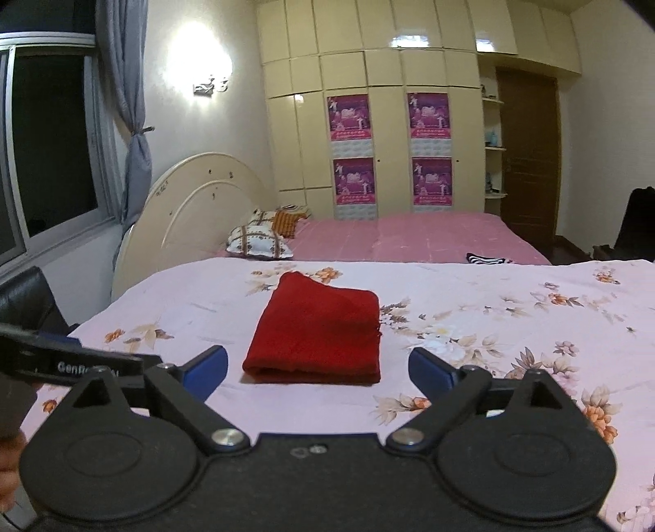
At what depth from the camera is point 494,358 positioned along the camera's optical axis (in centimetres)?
43.5

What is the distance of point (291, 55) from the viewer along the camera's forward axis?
2.30m

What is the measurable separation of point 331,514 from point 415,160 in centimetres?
287.8

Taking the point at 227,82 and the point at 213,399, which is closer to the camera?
the point at 213,399

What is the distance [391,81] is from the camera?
2248 millimetres

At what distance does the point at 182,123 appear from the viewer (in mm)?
1502

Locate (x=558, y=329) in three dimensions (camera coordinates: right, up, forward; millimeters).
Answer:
(473, -101, 461)

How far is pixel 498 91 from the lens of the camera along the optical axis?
2.31 metres

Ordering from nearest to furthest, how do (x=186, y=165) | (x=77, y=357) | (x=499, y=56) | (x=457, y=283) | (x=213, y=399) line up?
1. (x=77, y=357)
2. (x=213, y=399)
3. (x=457, y=283)
4. (x=186, y=165)
5. (x=499, y=56)

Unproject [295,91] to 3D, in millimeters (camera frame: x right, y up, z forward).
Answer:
(-239, 1755, 2464)

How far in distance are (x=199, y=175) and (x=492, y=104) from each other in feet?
9.31

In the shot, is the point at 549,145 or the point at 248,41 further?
the point at 549,145

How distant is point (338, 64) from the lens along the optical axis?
227.1 centimetres

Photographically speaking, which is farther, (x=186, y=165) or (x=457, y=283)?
(x=186, y=165)

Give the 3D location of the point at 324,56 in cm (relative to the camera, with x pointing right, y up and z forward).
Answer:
(3.8, 204.1, 225.7)

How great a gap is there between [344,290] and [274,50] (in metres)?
2.82

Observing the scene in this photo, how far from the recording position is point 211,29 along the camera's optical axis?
1549 mm

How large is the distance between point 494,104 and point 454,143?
785mm

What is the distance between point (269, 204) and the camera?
2618 mm

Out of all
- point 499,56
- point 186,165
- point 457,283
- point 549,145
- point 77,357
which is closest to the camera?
point 77,357

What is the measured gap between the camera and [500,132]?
8.222 ft

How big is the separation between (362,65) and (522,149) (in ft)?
6.24

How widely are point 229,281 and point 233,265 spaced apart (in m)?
0.12
